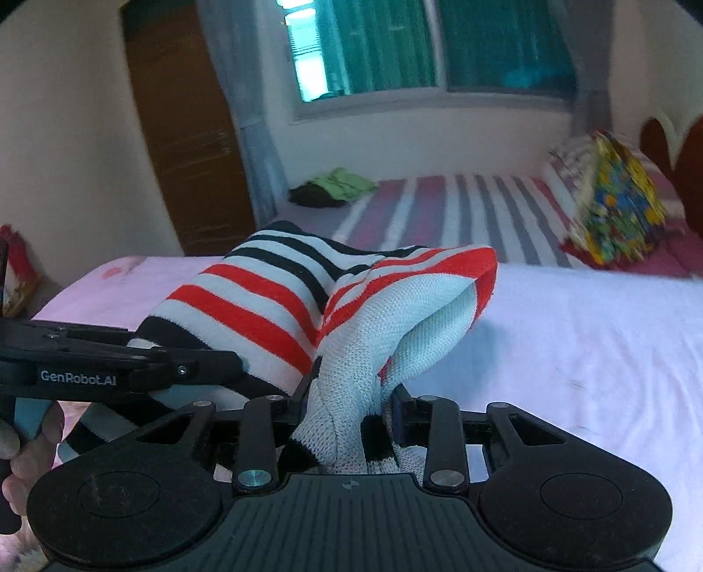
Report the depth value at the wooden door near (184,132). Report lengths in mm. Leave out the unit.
1657
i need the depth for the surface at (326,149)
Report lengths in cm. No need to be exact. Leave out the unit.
162
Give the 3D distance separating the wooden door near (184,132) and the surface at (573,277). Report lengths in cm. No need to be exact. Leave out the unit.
215
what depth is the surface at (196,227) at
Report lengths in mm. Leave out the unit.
2056
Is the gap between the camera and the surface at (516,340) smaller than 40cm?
Yes
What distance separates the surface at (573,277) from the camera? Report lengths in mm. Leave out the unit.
340
